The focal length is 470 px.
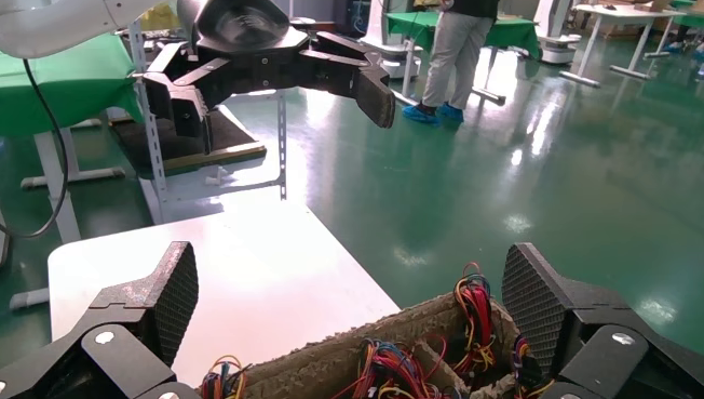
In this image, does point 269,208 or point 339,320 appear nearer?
point 339,320

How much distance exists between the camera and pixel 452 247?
89.70 inches

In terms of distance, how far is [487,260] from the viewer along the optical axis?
220.7cm

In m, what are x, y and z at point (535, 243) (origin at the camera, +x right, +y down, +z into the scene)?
(0.887, 0.219, 2.350)

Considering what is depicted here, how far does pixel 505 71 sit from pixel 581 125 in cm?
147.7

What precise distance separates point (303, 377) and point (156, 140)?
129.3cm

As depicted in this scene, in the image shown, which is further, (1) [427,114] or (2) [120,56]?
(1) [427,114]

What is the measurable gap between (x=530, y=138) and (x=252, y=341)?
10.614ft

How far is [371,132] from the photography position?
135.76 inches

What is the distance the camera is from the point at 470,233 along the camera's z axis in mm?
2395

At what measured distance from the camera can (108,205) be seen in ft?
7.31

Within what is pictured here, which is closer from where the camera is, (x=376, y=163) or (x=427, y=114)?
(x=376, y=163)

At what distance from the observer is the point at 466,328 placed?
502 millimetres

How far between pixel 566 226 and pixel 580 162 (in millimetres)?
930

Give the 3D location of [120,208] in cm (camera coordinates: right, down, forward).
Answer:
(-112.9, 4.2, 221.8)

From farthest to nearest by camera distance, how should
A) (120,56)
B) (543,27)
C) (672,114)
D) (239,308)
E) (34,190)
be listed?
1. (543,27)
2. (672,114)
3. (34,190)
4. (120,56)
5. (239,308)

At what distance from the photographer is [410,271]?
210.0 centimetres

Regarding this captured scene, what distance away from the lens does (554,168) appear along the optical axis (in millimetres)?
3157

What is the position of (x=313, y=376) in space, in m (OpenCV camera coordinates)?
(-0.036, 0.165, 0.428)

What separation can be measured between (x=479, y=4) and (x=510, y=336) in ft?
10.27

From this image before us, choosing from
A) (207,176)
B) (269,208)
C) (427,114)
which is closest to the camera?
(269,208)

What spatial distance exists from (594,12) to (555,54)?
29.98 inches

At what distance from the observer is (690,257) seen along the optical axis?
2.38m
